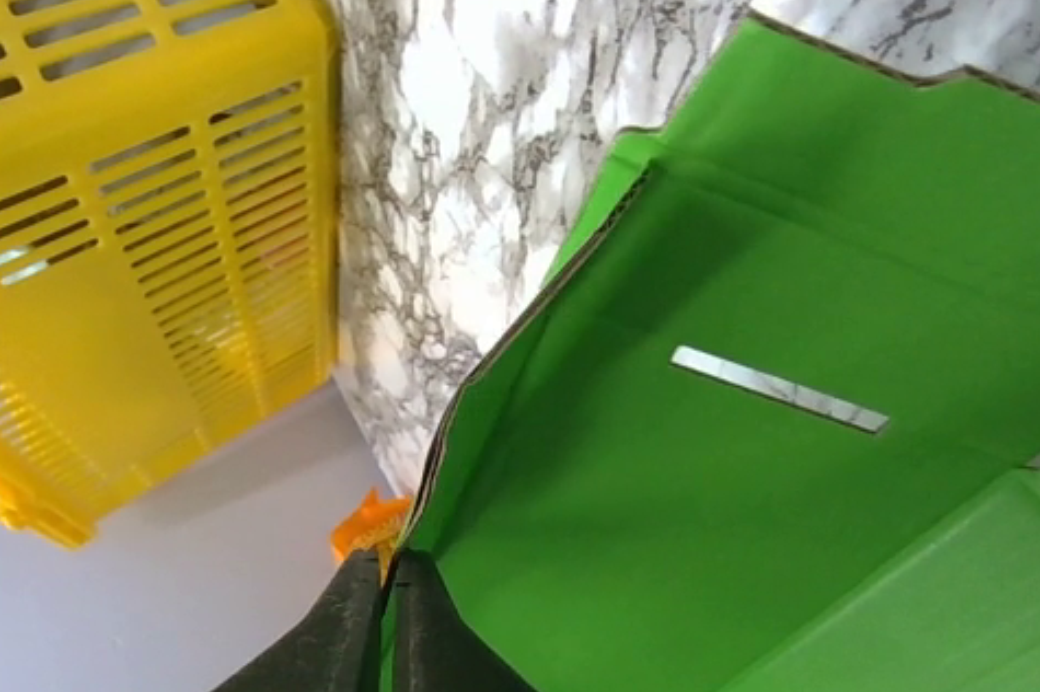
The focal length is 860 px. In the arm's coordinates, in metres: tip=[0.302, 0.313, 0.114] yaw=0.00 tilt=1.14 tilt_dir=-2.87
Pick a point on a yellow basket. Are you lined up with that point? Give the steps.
Yellow basket: at (31, 158)
Spot straight below the gripper: (573, 490)
Offset right in the image ≈ -0.215 m
Offset up in the image ≈ -0.075 m (as if seen from straight overhead; perspective puts the point's pixel above the landing spot)
Image right, in the arm's axes = (cos(yaw), sin(yaw)) = (cos(0.00), sin(0.00)) = (1.000, 0.000)
Image up, in the arm's axes = (-sin(yaw), cos(yaw)) = (0.000, 1.000)
Move = offset right · image right + offset up · image up = -0.215 · (1.000, 0.000) + (-0.075) · (0.000, 1.000) = (-0.215, -0.075) m
Target = tip + move = (0.302, 0.313) + (-0.215, -0.075) = (0.087, 0.238) m
Distance to move = √((-0.215)² + (-0.075)²) = 0.228 m
Lined up (within 0.02 m)? 0.228 ≥ 0.02, so no
